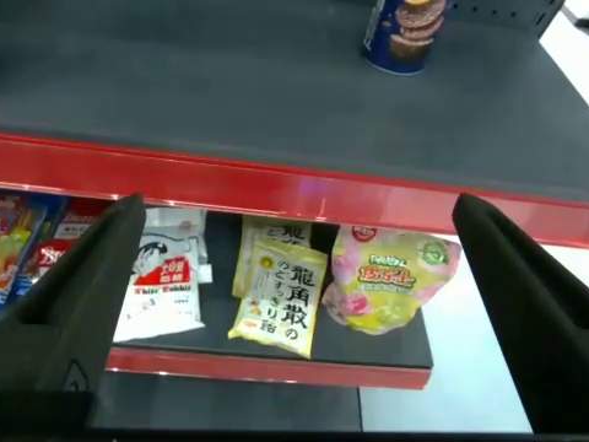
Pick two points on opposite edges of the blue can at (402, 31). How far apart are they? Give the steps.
Physical size: about 6.2 cm
Edges: (369, 21), (433, 41)
Size in the image = sqrt((433 - 369)^2 + (41 - 21)^2) = 67 px
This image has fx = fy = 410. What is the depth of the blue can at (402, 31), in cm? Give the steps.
Distance from the camera = focal length * physical size / size in the image = 410 * 6.2 / 67 = 37.9 cm
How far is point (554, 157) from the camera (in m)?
0.341
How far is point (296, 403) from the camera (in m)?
0.990
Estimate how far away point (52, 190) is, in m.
0.291
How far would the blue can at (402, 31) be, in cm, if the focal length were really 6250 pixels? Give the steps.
Distance from the camera = focal length * physical size / size in the image = 6250 * 6.2 / 67 = 578.4 cm
